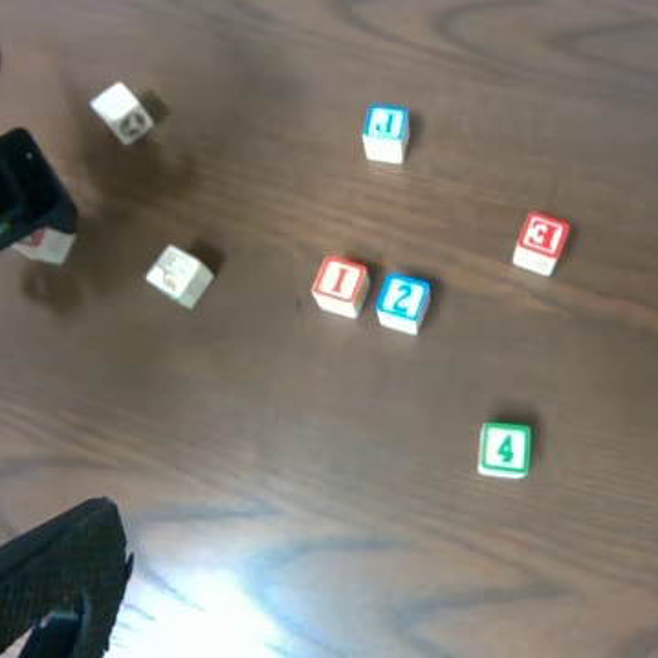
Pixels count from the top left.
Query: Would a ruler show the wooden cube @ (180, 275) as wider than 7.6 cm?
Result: no
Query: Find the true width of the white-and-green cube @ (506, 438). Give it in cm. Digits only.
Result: 3.1
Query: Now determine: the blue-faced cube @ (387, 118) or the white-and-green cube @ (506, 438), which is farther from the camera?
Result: blue-faced cube
